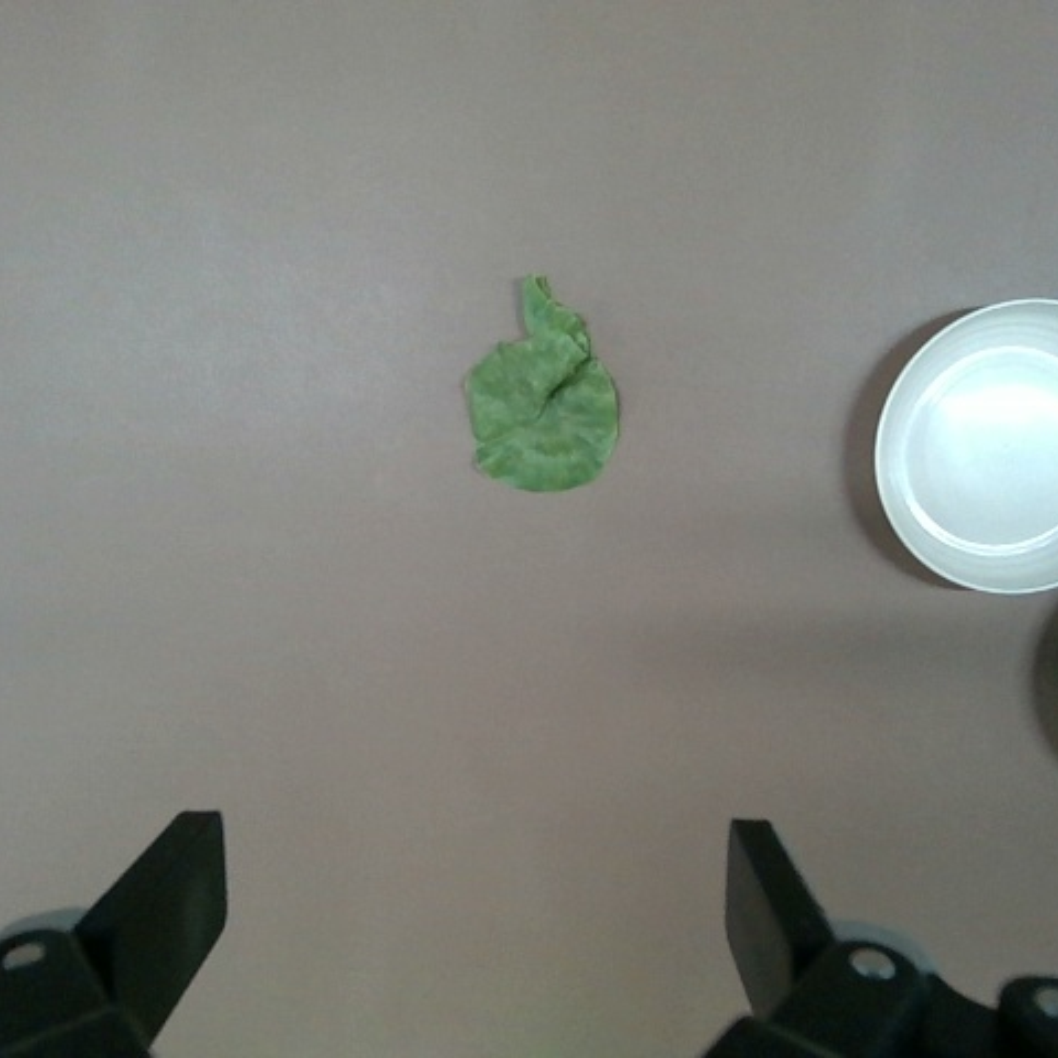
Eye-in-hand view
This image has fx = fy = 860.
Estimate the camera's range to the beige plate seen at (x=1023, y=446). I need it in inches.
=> About 22.9 inches.
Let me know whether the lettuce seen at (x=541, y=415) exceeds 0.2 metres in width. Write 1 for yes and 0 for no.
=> 0
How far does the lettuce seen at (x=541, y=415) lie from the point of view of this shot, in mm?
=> About 590 millimetres.
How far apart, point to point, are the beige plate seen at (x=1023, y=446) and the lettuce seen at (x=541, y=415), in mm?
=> About 332 millimetres.
